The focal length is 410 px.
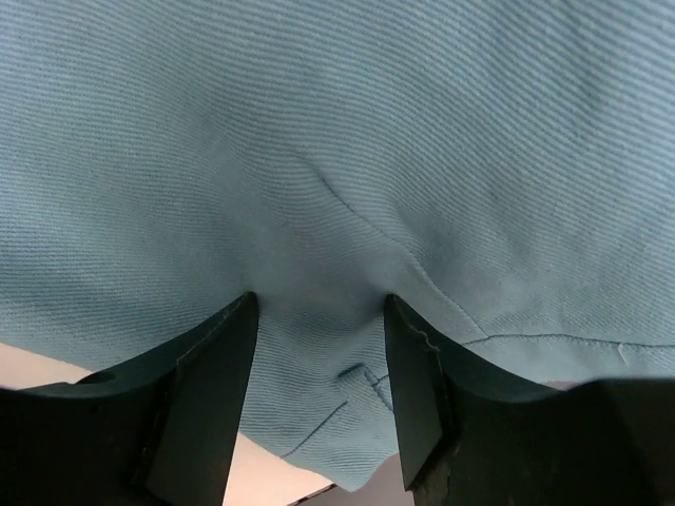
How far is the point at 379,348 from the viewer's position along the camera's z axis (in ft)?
0.548

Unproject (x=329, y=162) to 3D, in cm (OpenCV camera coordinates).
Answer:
(-0.1, -2.9, 11.9)

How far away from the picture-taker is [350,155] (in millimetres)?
119

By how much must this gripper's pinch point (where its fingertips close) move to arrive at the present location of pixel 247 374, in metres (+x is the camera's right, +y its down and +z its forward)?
(-0.021, 0.019, -0.019)

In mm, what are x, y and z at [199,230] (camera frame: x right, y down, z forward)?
(-44, -10, 134)

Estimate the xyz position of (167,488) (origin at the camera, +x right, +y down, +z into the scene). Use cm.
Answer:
(-3.1, 4.2, 7.6)

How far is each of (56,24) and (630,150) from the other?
6.07 inches

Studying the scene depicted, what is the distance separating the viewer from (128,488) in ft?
0.211

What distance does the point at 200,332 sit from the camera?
0.104 meters

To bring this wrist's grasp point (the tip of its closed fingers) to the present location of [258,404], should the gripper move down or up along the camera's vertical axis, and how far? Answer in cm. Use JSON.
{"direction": "down", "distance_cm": 4.3}

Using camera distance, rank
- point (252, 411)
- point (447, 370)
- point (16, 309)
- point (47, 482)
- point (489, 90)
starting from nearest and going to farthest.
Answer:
point (47, 482) < point (447, 370) < point (489, 90) < point (16, 309) < point (252, 411)

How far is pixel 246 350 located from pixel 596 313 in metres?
0.125

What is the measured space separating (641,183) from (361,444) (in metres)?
0.151

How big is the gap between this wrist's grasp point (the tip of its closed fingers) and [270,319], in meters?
0.019

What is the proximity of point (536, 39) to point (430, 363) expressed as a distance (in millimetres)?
84

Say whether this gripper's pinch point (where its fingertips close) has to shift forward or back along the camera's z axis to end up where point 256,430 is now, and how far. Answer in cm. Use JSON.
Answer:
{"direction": "forward", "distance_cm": 3.0}

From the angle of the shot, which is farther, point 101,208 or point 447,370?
point 101,208

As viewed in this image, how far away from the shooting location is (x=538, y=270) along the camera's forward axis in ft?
0.451

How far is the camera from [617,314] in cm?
14.5

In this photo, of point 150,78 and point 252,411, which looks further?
point 252,411

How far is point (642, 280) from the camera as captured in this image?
0.437 ft

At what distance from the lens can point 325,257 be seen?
0.138 metres

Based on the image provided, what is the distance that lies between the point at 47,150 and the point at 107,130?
0.018 m

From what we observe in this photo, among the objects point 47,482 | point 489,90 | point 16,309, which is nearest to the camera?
point 47,482

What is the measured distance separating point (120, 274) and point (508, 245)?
12.8 cm

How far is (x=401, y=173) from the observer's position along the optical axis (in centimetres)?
12.1

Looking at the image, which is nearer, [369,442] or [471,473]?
[471,473]
